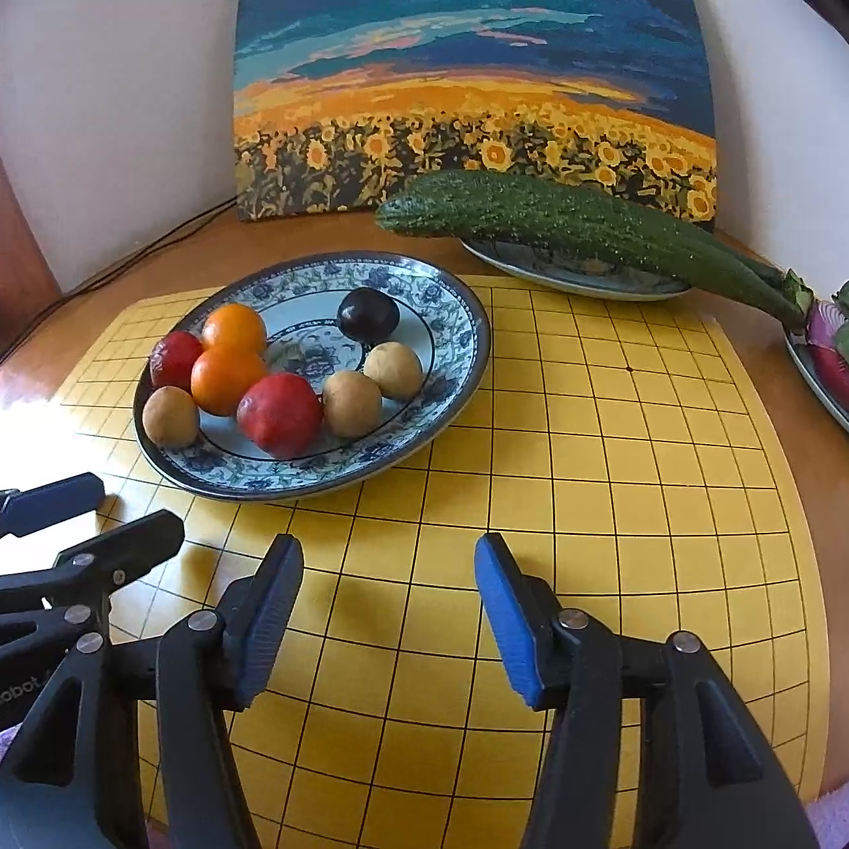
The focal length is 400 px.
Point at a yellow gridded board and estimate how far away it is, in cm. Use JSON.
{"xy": [616, 443], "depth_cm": 14.6}
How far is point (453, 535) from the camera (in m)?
0.13
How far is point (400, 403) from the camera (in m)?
0.16
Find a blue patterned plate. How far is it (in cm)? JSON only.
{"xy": [297, 296], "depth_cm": 23.0}
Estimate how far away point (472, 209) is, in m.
0.20
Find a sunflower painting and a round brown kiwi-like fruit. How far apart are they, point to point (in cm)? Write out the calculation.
Sunflower painting: pixel (355, 98), depth: about 27.9 cm
Round brown kiwi-like fruit: pixel (351, 396), depth: about 14.2 cm
Difference in the image plane: about 30.8 cm
Depth difference = 27.9 - 14.2 = 13.7 cm
Straight-line distance = sqrt(difference in the image plane^2 + depth difference^2) = sqrt(30.8^2 + 13.7^2) = 33.7 cm
